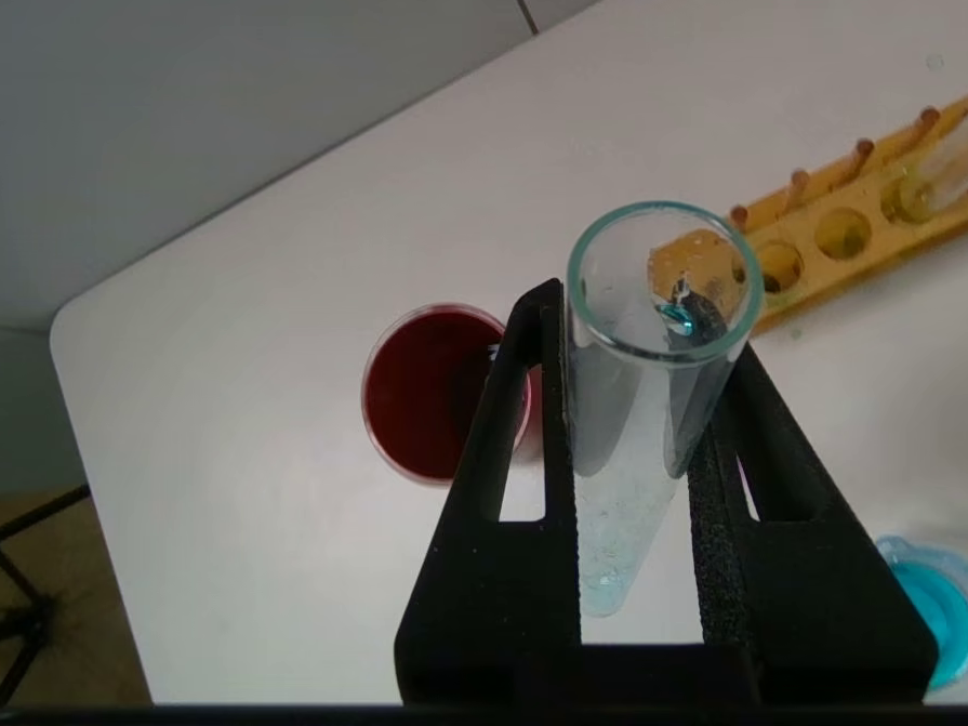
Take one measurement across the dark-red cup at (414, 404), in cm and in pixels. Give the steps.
Actual span ≈ 8.0 cm
Opposite edges: (393, 467), (450, 303)
Span in pixels = √((450 - 393)² + (467 - 303)²) = 174 px
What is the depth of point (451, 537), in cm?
8.0
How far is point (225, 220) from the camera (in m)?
0.463
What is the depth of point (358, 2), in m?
0.342
